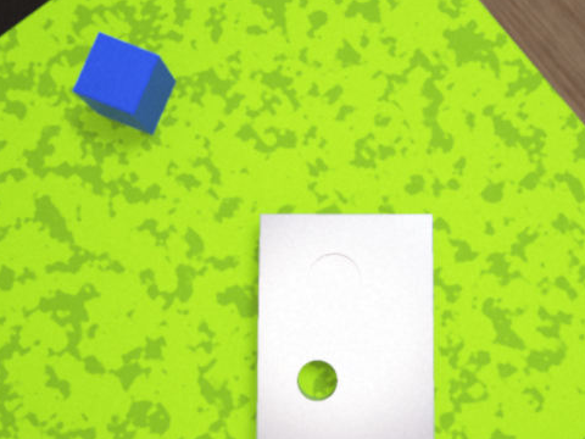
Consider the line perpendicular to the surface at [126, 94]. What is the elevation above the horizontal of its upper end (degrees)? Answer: 90
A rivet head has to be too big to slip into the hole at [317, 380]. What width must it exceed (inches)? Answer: 0.7
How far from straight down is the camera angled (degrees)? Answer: 11
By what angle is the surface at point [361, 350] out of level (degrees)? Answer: 0
